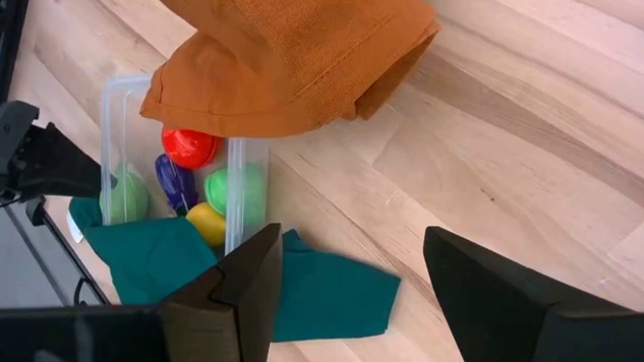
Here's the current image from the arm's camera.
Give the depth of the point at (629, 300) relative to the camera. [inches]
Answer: It's roughly 7.8in from the lens.
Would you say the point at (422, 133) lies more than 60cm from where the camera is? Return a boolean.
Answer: False
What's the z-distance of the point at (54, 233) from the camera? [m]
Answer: Approximately 0.521m.
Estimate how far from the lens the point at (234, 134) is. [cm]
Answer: Approximately 21.5cm.
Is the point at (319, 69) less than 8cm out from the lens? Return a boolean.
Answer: False
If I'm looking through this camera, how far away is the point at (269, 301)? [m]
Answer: 0.084m, roughly.
